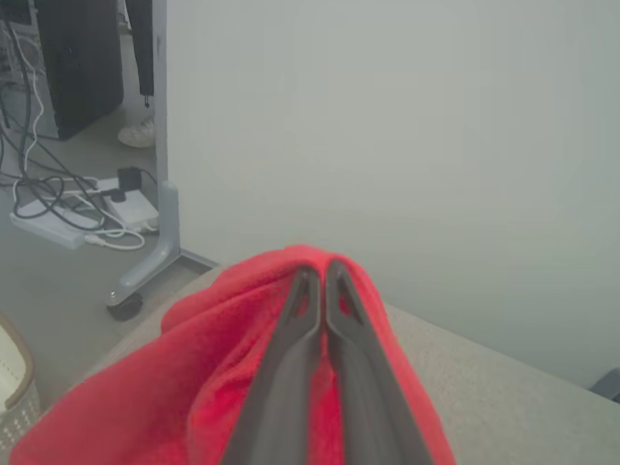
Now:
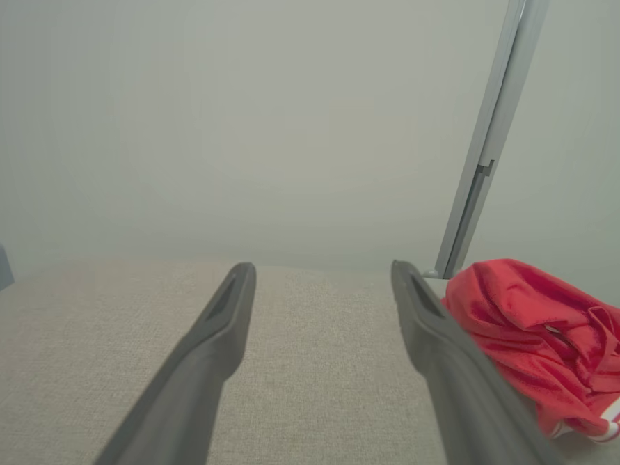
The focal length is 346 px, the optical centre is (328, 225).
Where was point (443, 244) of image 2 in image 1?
out of view
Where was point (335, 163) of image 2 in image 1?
[571, 216]
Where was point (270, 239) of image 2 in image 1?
[446, 272]
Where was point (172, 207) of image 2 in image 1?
[351, 206]
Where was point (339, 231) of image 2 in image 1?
[535, 292]
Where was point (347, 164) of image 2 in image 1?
[588, 222]
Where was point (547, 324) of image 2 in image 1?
out of view
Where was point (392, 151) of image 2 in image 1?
out of view
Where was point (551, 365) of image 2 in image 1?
out of view
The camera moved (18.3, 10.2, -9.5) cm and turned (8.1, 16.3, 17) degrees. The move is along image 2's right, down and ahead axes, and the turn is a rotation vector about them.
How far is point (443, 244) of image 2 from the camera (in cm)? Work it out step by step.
In image 1: out of view, so can't triangulate
Estimated depth ~ 77.3 cm
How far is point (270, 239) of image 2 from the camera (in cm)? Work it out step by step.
In image 1: (446, 272)
Lens distortion: small
Without the rotation = (446, 272) rotated by (-8.1, -16.3, -17) degrees = (361, 297)
Shift in x = 361 - 270 = 91 px
Pixels from centre = 361 - 328 = 33 px
Depth = (focal length * move right - pixels from centre * move ahead) / shift = (346 * 18.3 - 33 * (-9.5)) / 91 = (6331.8 - (-313.5)) / 91 = 6645.3 / 91 = 73.0 cm
